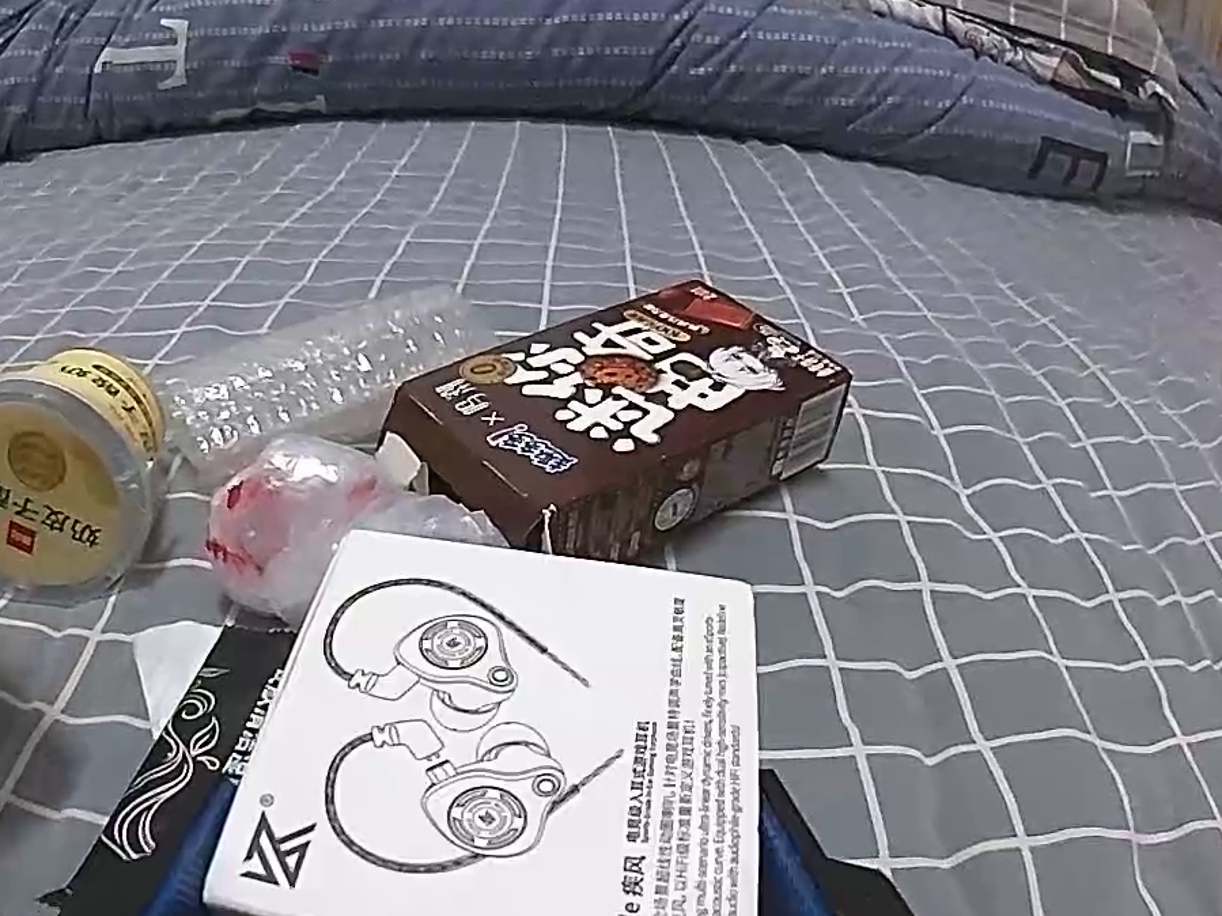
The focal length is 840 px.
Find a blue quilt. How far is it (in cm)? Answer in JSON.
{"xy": [10, 33], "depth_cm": 73.8}
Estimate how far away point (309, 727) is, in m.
0.112
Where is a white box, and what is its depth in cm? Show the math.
Position in the image: (492, 818)
Endpoints: (249, 759), (755, 823)
Apparent span = √((755 - 249)² + (823 - 759)²) = 510 px
True span ≈ 6.8 cm
Depth = focal length · true span / apparent span = 840 · 6.8 / 510 = 11.2 cm
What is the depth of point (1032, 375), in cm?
40.6
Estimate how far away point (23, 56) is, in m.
0.751
